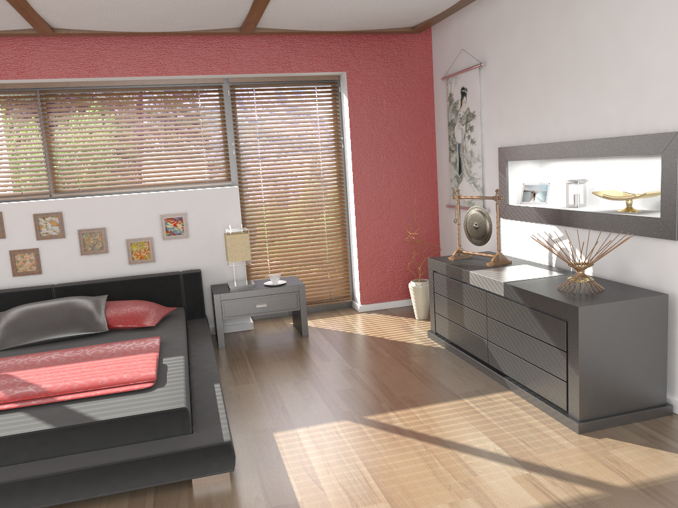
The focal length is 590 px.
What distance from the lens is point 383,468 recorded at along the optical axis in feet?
8.39

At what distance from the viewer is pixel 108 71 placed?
14.8ft

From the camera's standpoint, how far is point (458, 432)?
9.35 feet

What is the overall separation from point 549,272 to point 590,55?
4.06 ft

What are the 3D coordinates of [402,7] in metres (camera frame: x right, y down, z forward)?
(0.42, -1.64, 3.91)

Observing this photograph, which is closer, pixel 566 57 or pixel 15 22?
pixel 566 57

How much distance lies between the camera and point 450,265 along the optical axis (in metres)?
3.95

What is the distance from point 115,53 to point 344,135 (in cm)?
197

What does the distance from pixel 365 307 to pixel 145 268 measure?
1.92 m

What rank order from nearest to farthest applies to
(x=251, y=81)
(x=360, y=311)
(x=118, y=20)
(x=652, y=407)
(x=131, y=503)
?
(x=131, y=503)
(x=652, y=407)
(x=118, y=20)
(x=251, y=81)
(x=360, y=311)

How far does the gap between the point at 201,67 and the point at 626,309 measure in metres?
3.57

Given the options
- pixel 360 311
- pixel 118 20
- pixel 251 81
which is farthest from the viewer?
pixel 360 311

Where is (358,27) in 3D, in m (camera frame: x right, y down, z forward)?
(0.15, -1.73, 4.47)

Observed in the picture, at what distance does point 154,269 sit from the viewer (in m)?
4.69

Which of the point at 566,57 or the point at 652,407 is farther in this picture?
the point at 566,57

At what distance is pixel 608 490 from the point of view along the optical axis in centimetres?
228

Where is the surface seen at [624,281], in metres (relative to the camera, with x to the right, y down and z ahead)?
(1.54, 0.15, 3.17)

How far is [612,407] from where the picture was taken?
281cm

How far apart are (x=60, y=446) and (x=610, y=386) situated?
8.14 ft

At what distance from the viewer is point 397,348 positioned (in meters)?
4.20

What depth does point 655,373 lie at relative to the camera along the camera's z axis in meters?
2.85

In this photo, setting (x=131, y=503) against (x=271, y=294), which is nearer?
(x=131, y=503)

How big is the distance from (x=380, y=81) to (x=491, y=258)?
77.0 inches
